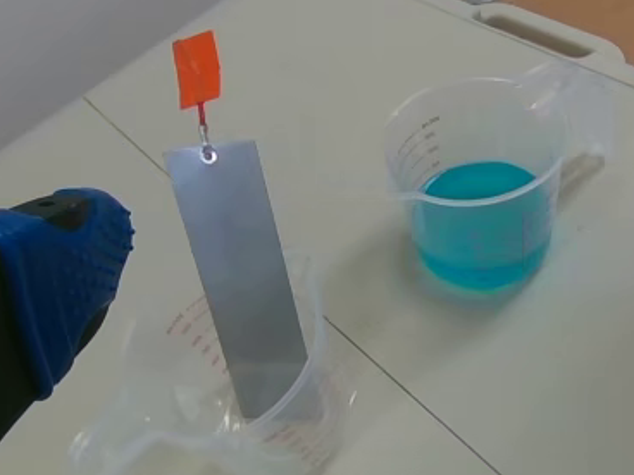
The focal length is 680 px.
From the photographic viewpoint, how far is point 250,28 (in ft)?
1.96

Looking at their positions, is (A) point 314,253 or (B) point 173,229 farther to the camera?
(B) point 173,229

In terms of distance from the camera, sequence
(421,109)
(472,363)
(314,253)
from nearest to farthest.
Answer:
(472,363)
(421,109)
(314,253)

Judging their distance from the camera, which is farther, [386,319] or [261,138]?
[261,138]

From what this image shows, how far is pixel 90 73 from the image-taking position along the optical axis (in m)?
0.66

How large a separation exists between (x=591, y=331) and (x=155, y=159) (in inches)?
12.97

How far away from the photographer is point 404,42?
1.749ft

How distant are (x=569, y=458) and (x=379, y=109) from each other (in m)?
0.27

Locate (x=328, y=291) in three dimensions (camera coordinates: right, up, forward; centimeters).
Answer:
(0.7, -3.1, 40.1)

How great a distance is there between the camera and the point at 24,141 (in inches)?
22.34

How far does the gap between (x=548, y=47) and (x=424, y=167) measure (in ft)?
0.63

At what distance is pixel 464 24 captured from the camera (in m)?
0.53

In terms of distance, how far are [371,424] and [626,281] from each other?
154 mm

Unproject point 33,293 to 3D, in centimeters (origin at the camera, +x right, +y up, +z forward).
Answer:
(-3.8, -0.7, 9.2)

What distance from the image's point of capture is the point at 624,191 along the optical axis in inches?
15.40

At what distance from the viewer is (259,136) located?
1.646 feet

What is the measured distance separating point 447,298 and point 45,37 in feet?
1.48

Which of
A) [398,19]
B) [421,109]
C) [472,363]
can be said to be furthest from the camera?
[398,19]

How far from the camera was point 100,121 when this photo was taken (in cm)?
56.1

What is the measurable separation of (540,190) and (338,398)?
0.484 feet

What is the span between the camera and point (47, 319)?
0.10m

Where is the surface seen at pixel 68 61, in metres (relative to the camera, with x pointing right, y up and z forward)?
(-0.235, 0.167, 0.634)
